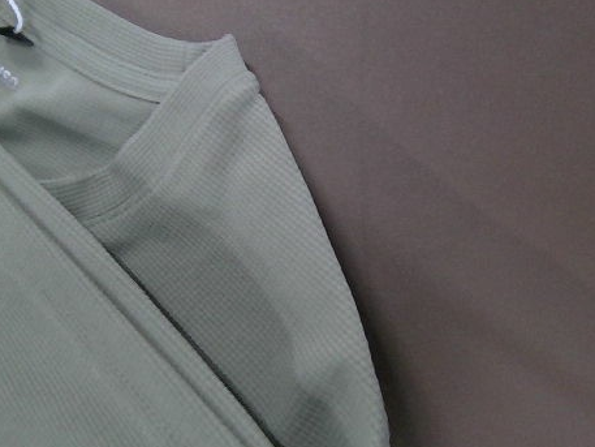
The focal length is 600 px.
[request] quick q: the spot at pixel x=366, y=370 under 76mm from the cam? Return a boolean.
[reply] false
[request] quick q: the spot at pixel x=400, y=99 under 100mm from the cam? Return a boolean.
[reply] false
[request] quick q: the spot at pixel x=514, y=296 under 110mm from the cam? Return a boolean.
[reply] false
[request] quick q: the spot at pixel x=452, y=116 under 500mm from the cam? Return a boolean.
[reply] true
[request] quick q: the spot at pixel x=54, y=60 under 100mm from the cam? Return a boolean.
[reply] false
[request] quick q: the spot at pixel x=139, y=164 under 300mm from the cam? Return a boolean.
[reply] true
